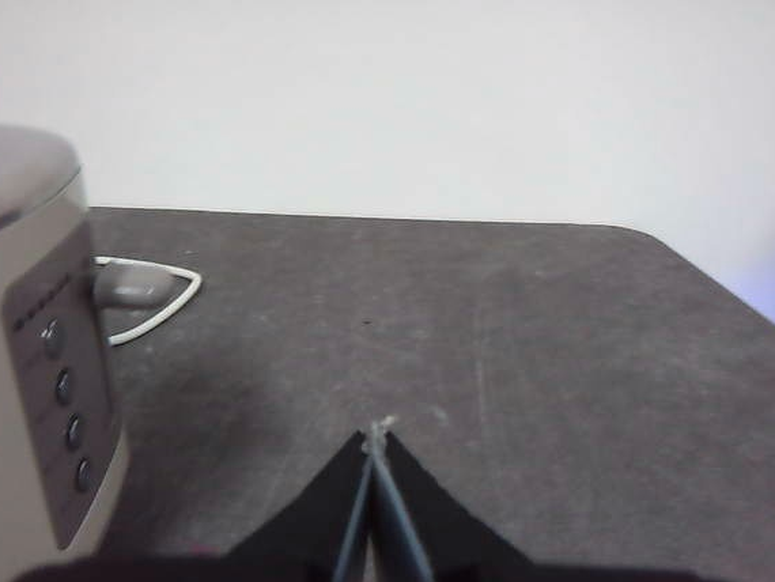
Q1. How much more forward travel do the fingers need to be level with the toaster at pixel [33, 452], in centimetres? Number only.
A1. 6.2

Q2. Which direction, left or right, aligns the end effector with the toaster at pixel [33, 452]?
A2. left

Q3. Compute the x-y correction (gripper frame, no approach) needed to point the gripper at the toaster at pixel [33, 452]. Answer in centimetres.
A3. 11.7 to the left and 4.2 down

